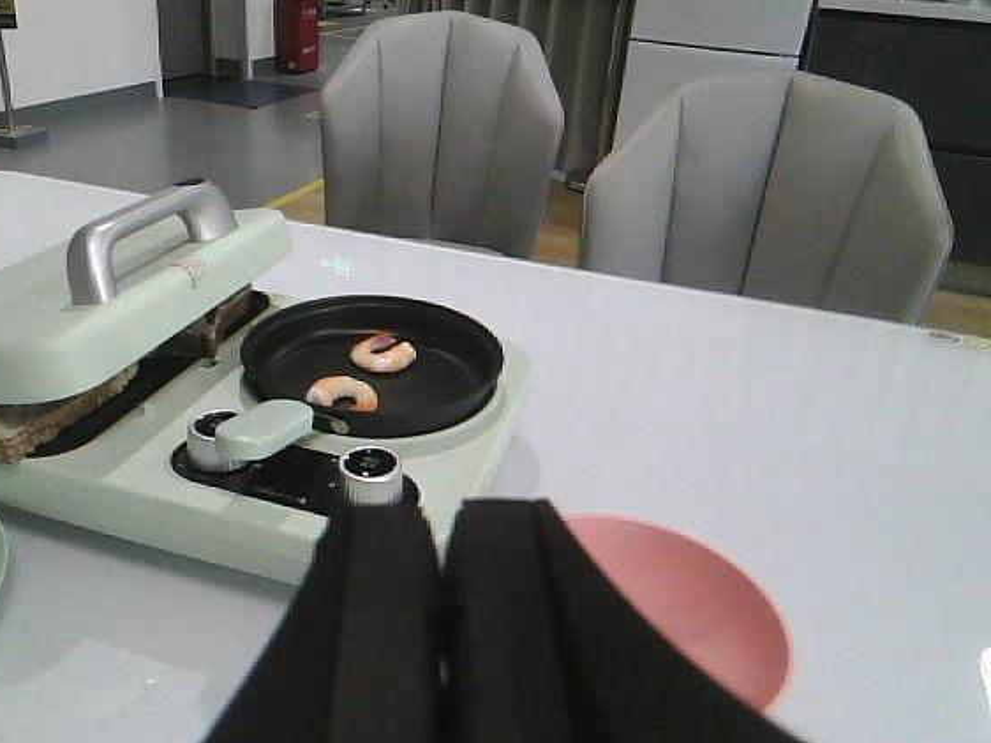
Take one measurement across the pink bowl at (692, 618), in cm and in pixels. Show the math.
Real span ≈ 10.8 cm
Edges: (604, 515), (791, 679)
Apparent span = √((791 − 604)² + (679 − 515)²) = 249 px
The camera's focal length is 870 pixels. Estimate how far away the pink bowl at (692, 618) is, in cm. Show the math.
Distance = focal length × real span ÷ apparent span = 870 × 10.8 ÷ 249 = 37.7 cm
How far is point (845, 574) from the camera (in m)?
0.496
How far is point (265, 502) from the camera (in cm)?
42.6
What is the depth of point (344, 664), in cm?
7.9
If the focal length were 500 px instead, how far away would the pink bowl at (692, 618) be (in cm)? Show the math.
Distance = focal length × real span ÷ apparent span = 500 × 10.8 ÷ 249 = 21.7 cm
